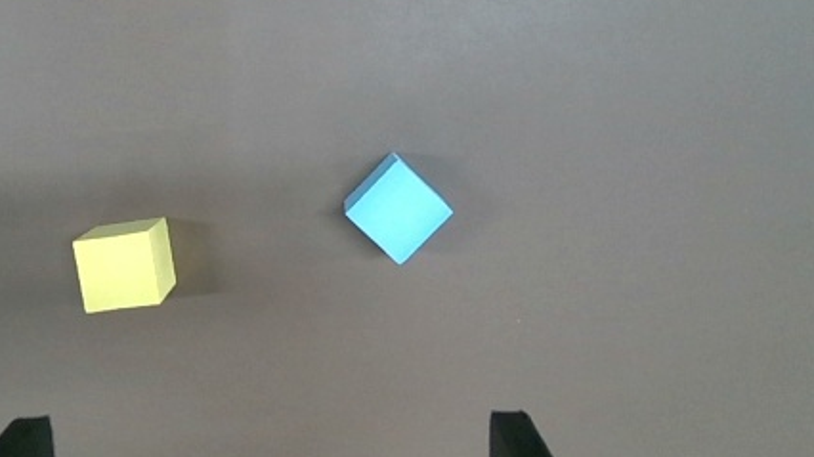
I need the approach-axis distance from the fingertips to the yellow block. Give it in centimeters.
About 41.9 cm.

In order to align with the yellow block, should the arm translate left or right?
Left.

